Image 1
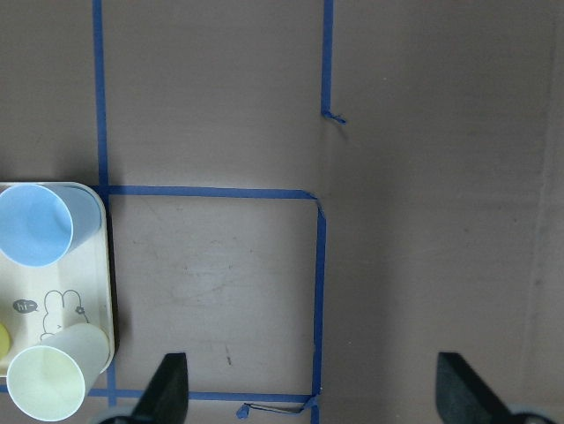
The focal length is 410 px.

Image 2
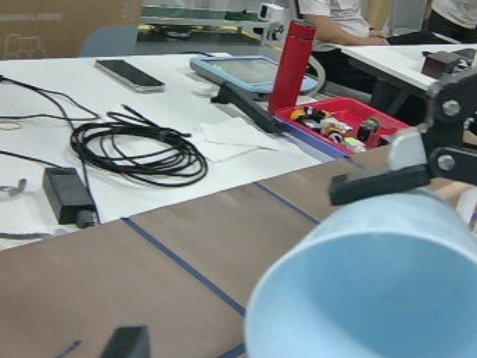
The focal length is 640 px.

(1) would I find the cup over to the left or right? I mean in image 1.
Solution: left
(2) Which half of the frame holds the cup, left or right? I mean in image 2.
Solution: right
